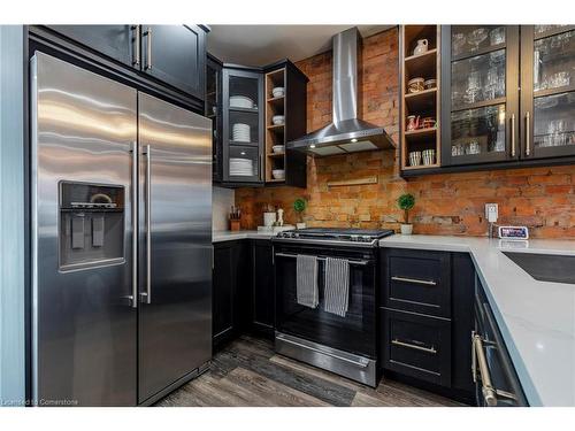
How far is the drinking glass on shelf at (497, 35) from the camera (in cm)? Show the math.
Edges: (497, 26), (497, 45)
Physical size ~ 12.0 cm
Size in the image = 45 - 26 = 19 px
Focal length ~ 270 px
Distance from the camera = focal length * physical size / size in the image = 270 * 12.0 / 19 = 170.5 cm
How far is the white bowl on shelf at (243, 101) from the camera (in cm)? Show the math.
Edges: (229, 102), (255, 105)
Physical size ~ 26.1 cm
Size in the image = sqrt((255 - 229)**2 + (105 - 102)**2) = 26 px
Distance from the camera = focal length * physical size / size in the image = 270 * 26.1 / 26 = 271.0 cm
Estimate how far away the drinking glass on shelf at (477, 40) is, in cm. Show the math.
Edges: (477, 27), (477, 49)
Physical size ~ 15.0 cm
Size in the image = 49 - 27 = 22 px
Distance from the camera = focal length * physical size / size in the image = 270 * 15.0 / 22 = 184.1 cm
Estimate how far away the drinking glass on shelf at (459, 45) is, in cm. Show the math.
Edges: (459, 32), (459, 54)
Physical size ~ 15.4 cm
Size in the image = 54 - 32 = 22 px
Distance from the camera = focal length * physical size / size in the image = 270 * 15.4 / 22 = 189.0 cm
